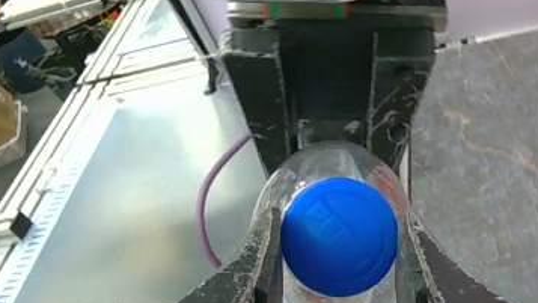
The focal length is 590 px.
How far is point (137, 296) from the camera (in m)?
0.626
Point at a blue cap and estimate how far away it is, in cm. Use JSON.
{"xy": [339, 231], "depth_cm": 14.1}
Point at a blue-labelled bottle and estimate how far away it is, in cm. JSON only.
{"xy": [342, 201], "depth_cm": 14.3}
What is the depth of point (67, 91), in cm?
221.4
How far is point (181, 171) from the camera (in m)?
0.760
